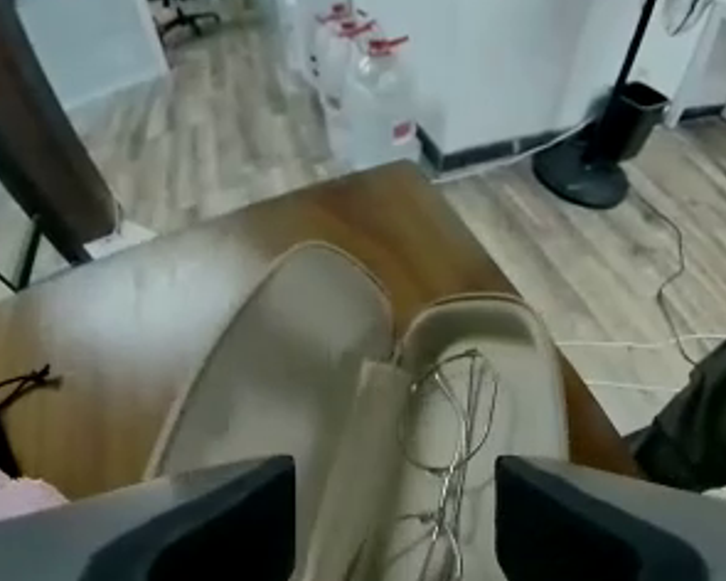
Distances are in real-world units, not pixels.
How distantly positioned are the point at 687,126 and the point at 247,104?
2599 mm

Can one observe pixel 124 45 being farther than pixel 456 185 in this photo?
Yes

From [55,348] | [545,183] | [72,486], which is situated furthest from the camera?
[545,183]

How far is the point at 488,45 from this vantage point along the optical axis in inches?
41.20

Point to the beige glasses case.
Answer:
[244, 375]

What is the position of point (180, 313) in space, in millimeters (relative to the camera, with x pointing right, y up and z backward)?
(-113, -15, -220)

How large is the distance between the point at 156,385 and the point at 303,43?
212.6 centimetres

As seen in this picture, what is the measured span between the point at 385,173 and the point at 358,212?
0.047 m

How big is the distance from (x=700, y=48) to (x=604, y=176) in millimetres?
1017

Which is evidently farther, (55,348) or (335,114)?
(335,114)

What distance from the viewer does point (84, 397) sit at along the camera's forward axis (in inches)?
7.45

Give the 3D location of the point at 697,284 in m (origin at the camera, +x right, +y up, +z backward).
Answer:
(1.197, 0.014, -1.041)

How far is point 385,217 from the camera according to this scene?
10.15 inches

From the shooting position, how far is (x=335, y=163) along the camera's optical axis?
1.524 m

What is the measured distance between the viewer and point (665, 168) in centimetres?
140.7

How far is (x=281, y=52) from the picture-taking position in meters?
2.360

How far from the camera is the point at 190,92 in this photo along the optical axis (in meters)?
2.093

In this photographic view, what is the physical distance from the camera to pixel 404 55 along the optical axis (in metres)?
1.126
